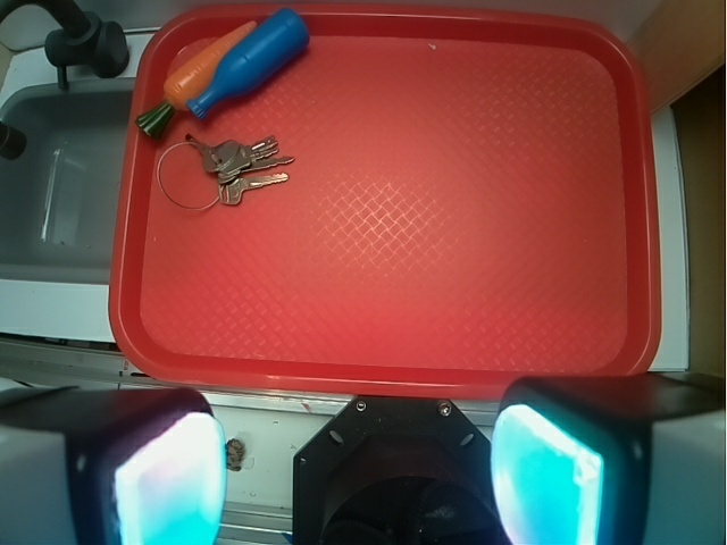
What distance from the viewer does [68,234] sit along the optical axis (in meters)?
0.33

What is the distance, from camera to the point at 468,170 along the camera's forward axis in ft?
0.96

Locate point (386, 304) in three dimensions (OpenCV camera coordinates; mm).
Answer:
(31, 20, 286)

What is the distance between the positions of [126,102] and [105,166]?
6.4cm

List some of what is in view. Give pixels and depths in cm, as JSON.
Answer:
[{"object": "toy carrot", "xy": [195, 70], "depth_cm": 28.3}, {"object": "red tray", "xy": [453, 226], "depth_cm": 29.0}]

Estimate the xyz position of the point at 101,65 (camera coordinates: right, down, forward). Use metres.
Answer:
(-0.214, -0.187, 0.306)

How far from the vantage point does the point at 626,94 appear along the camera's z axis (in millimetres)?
290

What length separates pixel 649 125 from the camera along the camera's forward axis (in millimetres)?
284

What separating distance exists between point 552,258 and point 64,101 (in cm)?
45.7

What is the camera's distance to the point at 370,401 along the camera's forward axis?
0.897ft

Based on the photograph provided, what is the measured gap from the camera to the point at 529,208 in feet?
0.95

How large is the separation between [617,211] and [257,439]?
1.101ft

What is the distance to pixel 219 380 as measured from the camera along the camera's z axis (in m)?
0.28

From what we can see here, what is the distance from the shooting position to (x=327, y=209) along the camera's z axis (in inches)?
11.57

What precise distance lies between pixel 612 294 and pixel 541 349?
72 millimetres
